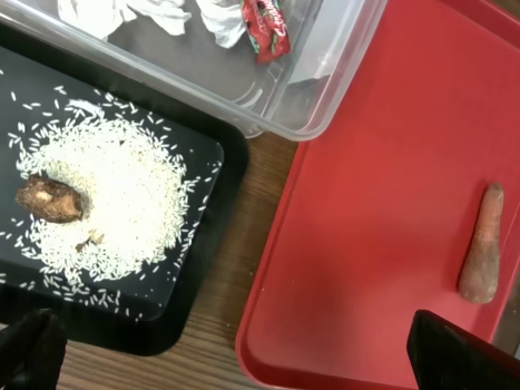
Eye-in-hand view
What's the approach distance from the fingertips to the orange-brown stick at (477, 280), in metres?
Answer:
0.227 m in the pointing direction.
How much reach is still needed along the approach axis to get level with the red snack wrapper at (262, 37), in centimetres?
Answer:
21.6 cm from the fingertips.
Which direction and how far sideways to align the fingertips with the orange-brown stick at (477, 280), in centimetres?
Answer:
About 24.9 cm to the right, I think.
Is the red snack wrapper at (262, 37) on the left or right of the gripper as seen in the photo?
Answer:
It's right for the red snack wrapper at (262, 37).
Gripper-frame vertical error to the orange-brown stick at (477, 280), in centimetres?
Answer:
The gripper should go 16.4 cm down.
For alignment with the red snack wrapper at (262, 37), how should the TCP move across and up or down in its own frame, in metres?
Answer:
Shift 0.019 m to the right and 0.064 m up.
